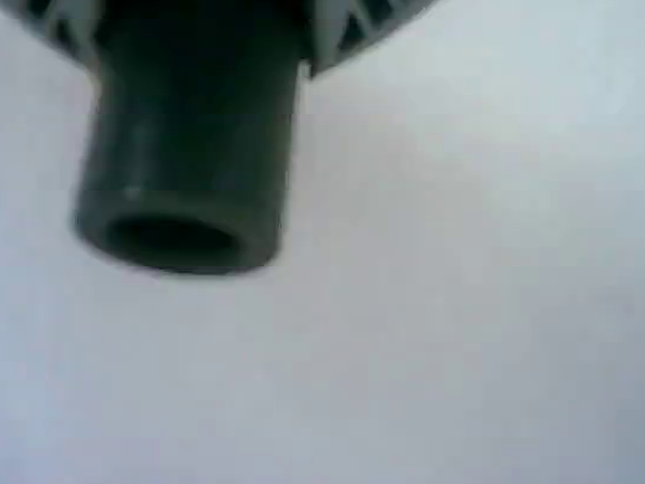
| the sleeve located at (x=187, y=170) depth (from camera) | 67 mm |
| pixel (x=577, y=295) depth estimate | 149 mm |
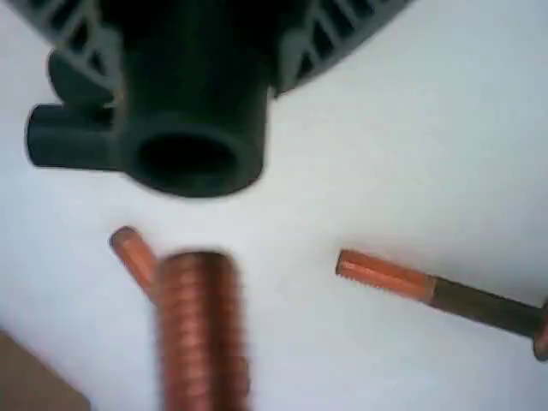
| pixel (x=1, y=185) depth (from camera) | 214 mm |
